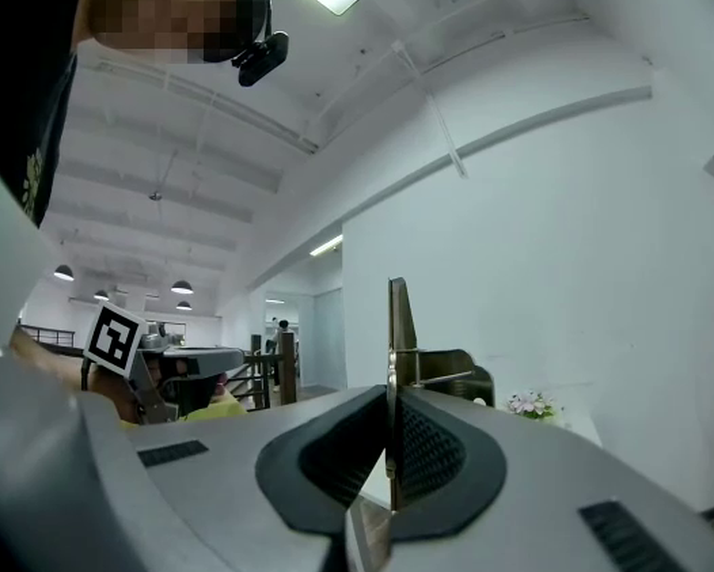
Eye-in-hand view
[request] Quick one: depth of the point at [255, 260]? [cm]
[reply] 352.7
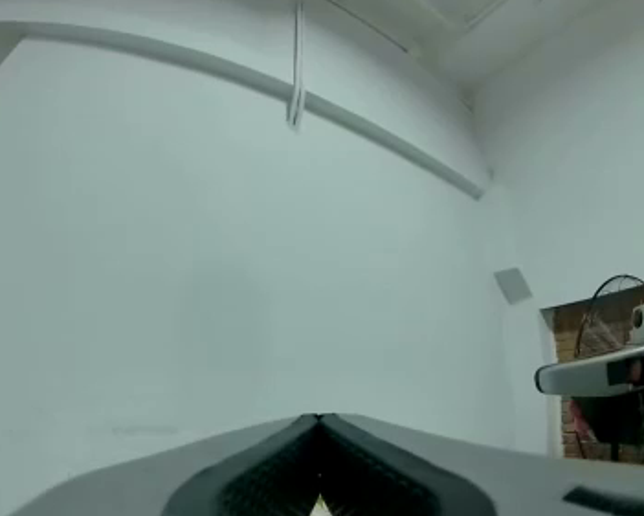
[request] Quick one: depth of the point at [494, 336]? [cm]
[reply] 125.1
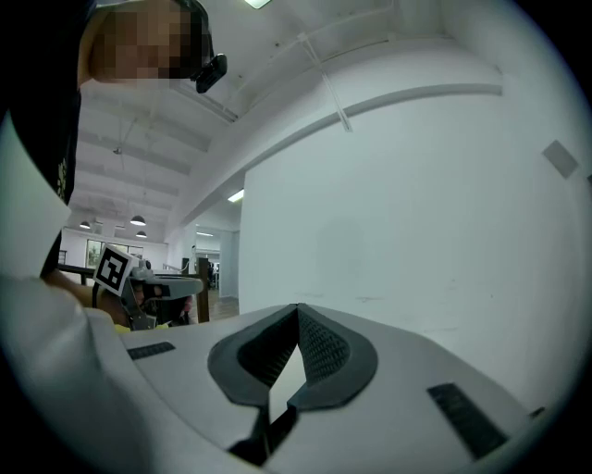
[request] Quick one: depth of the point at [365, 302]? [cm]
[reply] 56.6
